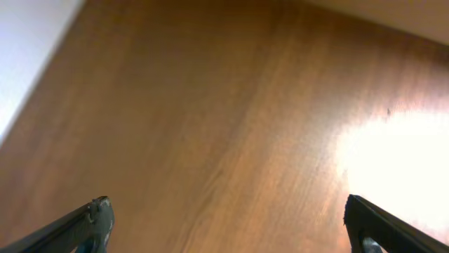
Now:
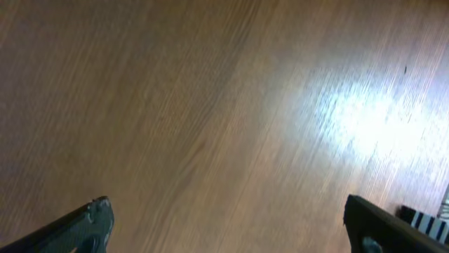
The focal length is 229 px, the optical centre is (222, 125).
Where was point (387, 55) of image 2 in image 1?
[370, 100]
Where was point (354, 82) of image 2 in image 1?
[343, 123]
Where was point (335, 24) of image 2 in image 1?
[323, 80]
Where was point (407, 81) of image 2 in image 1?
[391, 120]
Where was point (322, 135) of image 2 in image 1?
[318, 165]
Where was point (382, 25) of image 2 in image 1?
[363, 78]
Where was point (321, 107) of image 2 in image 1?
[316, 143]
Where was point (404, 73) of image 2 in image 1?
[387, 114]
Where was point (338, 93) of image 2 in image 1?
[330, 132]
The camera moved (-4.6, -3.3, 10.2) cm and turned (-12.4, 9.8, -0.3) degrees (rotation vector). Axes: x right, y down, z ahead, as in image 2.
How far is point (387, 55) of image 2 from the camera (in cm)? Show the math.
Same point in image 1: (370, 100)
Lens distortion: small
With the camera's turn undone = (370, 100) rotated by (12.4, -9.8, 0.3) degrees = (325, 53)
Disparity in x = 325 - 387 = -62 px
Pixels from centre = 325 - 222 = 103 px
Depth = (focal length * move right - pixels from centre * move ahead) / disparity = (229 * (-4.6) - 103 * 10.2) / (-62) = (-1053.4 - 1050.6) / (-62) = -2104 / (-62) = 33.9 cm
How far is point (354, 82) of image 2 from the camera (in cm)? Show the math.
Same point in image 1: (343, 123)
Lens distortion: small
With the camera's turn undone = (343, 123) rotated by (12.4, -9.8, 0.3) degrees = (299, 75)
Disparity in x = 299 - 354 = -55 px
Pixels from centre = 299 - 222 = 77 px
Depth = (focal length * move right - pixels from centre * move ahead) / disparity = (229 * (-4.6) - 77 * 10.2) / (-55) = (-1053.4 - 785.4) / (-55) = -1838.8 / (-55) = 33.4 cm
